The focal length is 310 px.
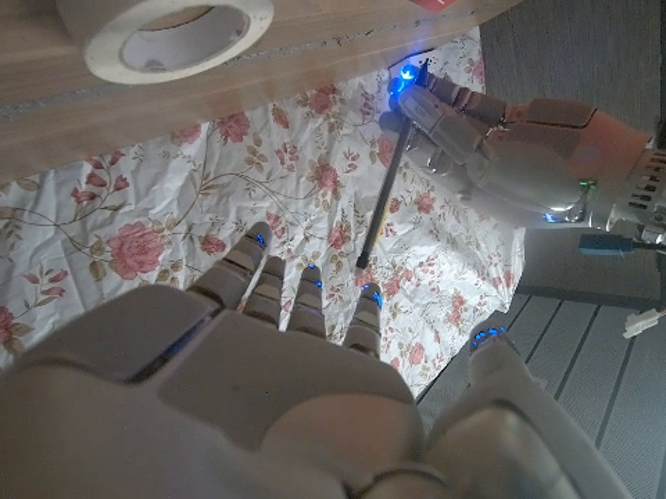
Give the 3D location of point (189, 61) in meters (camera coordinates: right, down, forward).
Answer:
(-0.103, -0.125, 0.232)

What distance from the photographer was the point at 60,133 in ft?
1.101

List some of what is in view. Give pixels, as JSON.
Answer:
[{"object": "pencil", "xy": [386, 194]}]

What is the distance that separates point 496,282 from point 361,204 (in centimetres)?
66.8

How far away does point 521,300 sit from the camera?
2.150 metres

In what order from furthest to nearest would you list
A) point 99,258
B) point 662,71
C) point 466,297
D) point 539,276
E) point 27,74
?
1. point 539,276
2. point 662,71
3. point 466,297
4. point 99,258
5. point 27,74

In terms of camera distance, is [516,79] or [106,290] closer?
[106,290]

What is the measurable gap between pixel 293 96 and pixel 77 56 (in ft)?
1.604

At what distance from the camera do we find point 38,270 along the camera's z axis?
452 mm

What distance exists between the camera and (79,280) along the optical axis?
0.477 m

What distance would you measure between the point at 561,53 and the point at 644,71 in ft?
1.074

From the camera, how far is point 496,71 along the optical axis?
1.685 meters

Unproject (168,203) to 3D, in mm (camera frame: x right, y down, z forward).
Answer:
(-281, -72, 543)

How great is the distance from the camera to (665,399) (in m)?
1.259

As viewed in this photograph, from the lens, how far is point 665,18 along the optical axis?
117.6 cm

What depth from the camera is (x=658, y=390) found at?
1302mm

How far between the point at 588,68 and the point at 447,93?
1686mm

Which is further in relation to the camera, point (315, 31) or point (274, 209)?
point (274, 209)
